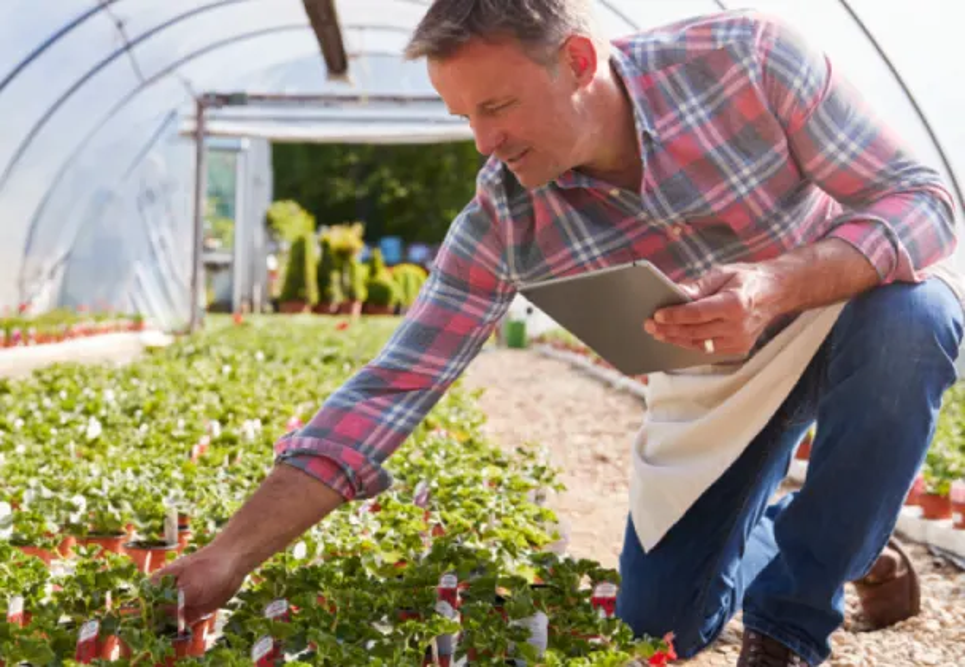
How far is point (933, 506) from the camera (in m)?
3.73
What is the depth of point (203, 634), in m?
2.02
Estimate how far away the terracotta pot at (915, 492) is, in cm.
386.6
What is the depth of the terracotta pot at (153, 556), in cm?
259.4
